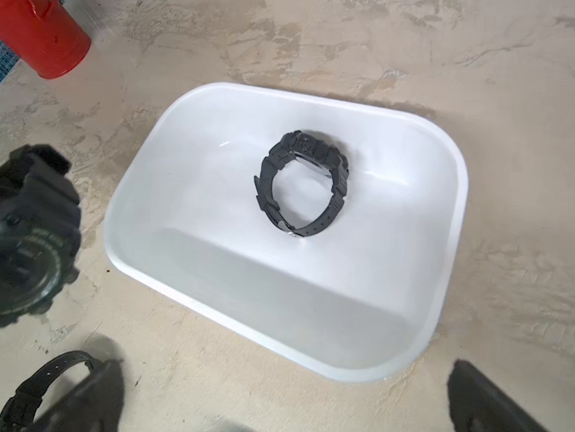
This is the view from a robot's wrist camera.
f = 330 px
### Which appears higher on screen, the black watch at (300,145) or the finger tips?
the black watch at (300,145)

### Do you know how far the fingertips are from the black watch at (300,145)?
19.3cm

